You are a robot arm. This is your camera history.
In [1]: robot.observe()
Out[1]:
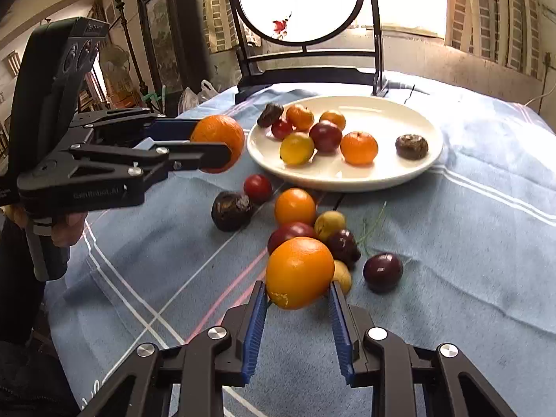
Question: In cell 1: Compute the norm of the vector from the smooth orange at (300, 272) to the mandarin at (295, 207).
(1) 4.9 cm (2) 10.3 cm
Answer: 2

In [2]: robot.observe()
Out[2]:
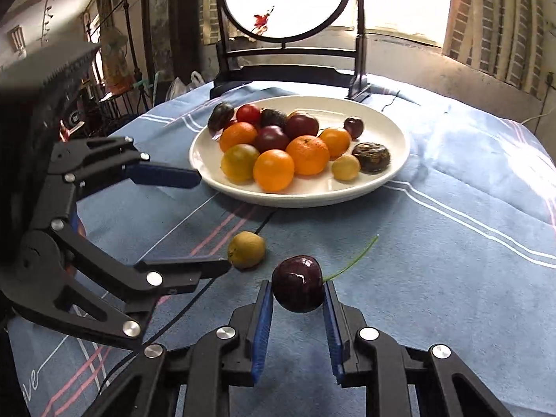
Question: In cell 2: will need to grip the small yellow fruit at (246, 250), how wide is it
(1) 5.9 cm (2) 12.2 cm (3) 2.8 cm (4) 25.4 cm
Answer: 3

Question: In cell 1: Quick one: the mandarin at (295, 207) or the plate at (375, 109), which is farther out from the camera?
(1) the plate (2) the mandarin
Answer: 1

